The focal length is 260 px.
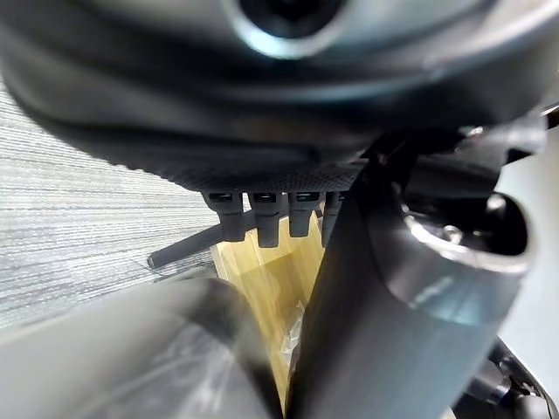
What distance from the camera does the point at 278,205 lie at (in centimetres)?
13.0

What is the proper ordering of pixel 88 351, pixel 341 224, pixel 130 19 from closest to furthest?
pixel 130 19
pixel 341 224
pixel 88 351

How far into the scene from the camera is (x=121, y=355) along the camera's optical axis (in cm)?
8.1

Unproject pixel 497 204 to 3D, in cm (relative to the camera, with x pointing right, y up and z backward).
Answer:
(5.5, 0.4, -7.1)

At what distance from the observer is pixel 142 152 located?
0.063 meters

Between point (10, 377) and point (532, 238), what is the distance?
7.44 inches

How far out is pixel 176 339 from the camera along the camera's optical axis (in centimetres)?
8.2

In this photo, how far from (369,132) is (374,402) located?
6.2 centimetres

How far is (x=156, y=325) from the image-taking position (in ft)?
0.351

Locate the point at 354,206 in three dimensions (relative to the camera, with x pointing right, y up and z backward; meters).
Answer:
(0.015, 0.003, -0.064)

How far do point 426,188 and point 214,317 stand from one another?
10.3cm

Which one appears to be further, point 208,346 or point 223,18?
point 208,346

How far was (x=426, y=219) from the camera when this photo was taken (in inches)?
3.08

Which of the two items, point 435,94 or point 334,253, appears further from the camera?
point 334,253

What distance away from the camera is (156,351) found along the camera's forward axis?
0.254 ft

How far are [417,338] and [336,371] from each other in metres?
0.024

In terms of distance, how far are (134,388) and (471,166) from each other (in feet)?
0.329

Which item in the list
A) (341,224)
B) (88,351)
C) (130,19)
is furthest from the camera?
(88,351)

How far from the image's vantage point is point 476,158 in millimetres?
65

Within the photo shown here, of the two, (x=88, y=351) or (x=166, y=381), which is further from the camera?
(x=88, y=351)

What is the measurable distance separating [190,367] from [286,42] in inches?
3.16

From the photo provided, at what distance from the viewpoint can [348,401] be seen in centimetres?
6.5

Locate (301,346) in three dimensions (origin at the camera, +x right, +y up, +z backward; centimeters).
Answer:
(0.3, -3.9, -8.1)
